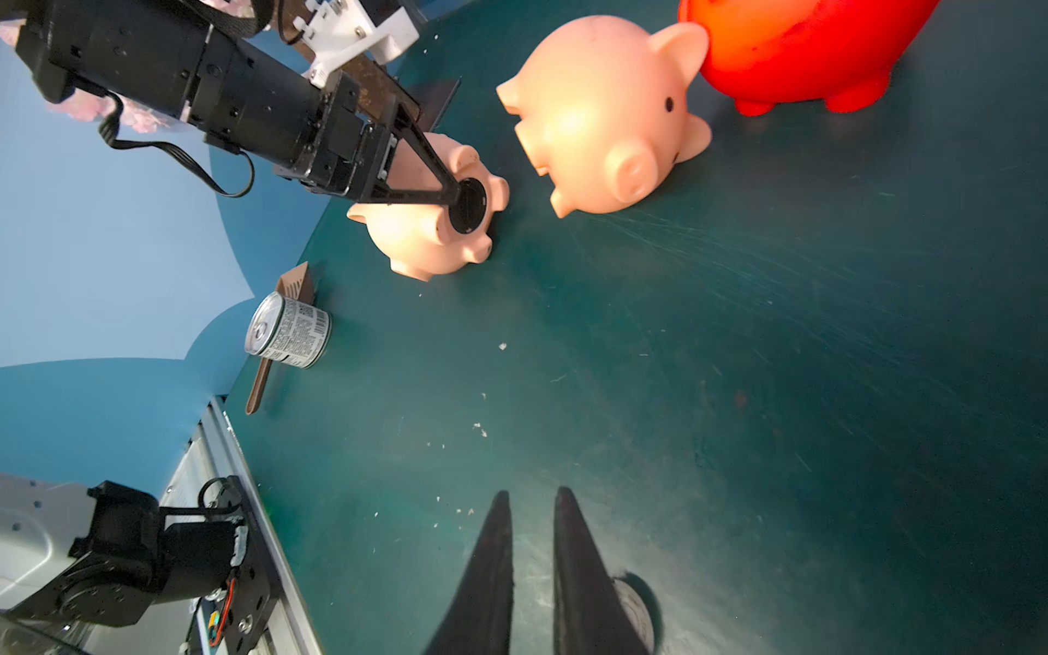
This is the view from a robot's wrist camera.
Operator: A box must be placed so both the red piggy bank at (x=791, y=51) and the peach piggy bank at (x=606, y=128) are to its left in the image. Which one should it sit just beside, the peach piggy bank at (x=606, y=128) or the red piggy bank at (x=791, y=51)?
Robot: the red piggy bank
Operator: If a line-scan sensor read this frame column by column starting from the right edge, which would it capture first, the peach piggy bank at (x=606, y=128) or the red piggy bank at (x=791, y=51)?
Robot: the red piggy bank
